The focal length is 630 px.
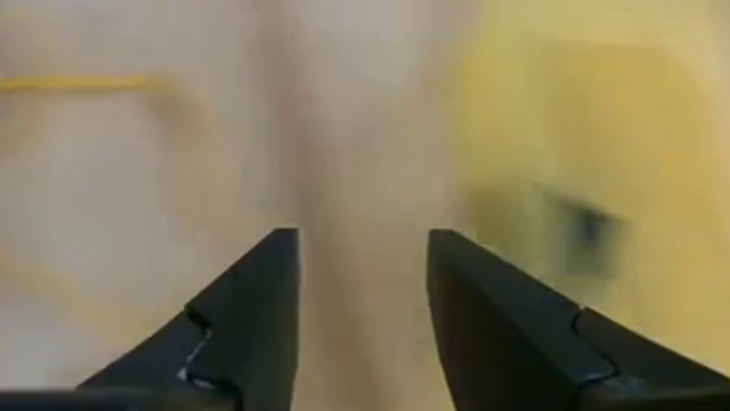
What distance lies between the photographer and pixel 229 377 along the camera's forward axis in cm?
6.1

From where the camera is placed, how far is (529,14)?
18.6 cm

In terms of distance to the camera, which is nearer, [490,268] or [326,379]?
[490,268]

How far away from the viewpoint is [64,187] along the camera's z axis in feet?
0.63

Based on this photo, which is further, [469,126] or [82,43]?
[469,126]

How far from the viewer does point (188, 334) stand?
0.07 m

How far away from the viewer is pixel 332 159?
0.705 feet

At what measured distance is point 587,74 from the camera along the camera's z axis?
243 mm

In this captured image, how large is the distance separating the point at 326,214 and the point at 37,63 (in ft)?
0.35

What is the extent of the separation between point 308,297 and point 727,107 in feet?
0.59

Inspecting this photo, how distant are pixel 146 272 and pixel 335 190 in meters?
0.07

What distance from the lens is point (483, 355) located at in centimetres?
8.4

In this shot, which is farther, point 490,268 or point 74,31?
point 74,31

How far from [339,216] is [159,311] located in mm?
65

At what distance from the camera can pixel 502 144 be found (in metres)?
0.23

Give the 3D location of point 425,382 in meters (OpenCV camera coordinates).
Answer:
(0.019, 0.056, 0.206)

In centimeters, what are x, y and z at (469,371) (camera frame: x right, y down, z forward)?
(1.4, 2.2, 9.0)
